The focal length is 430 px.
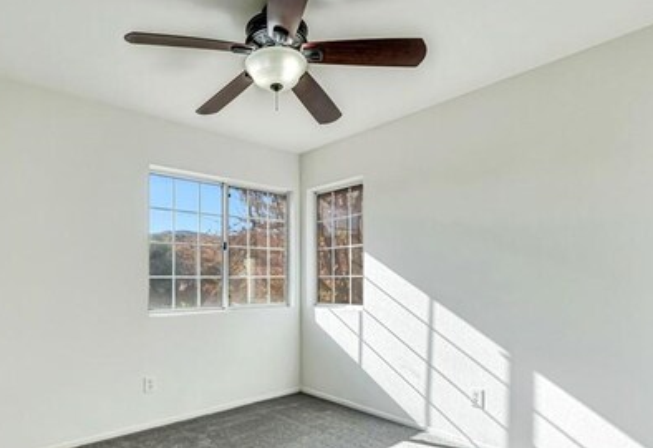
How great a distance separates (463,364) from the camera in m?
3.09

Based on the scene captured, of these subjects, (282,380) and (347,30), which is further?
(282,380)

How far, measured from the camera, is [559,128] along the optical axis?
282 cm

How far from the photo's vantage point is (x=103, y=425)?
9.58 feet

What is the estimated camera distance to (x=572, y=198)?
8.92ft

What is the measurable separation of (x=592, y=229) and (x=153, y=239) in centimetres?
308

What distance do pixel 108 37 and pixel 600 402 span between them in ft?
11.2

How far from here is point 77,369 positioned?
285 centimetres

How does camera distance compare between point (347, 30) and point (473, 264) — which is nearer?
point (347, 30)

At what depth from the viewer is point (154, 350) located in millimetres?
3281

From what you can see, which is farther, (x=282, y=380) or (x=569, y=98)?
(x=282, y=380)

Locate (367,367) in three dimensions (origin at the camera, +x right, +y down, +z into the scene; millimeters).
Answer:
(347, 1288, 3750)

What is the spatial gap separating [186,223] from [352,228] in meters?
1.54

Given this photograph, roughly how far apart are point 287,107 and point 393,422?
2.66 meters

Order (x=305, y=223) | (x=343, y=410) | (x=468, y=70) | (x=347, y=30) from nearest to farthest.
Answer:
(x=347, y=30) < (x=468, y=70) < (x=343, y=410) < (x=305, y=223)

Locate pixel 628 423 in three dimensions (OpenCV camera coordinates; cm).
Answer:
(163, 110, 236)

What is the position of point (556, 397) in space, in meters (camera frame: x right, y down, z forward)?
(1.38, 1.07, 2.63)

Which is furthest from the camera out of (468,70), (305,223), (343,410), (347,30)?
(305,223)

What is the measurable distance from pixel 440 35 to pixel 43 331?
10.1ft

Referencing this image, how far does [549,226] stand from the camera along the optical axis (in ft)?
9.17

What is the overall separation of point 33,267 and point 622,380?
3.64 m

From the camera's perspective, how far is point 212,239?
12.8 ft

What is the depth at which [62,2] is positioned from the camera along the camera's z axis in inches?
83.0
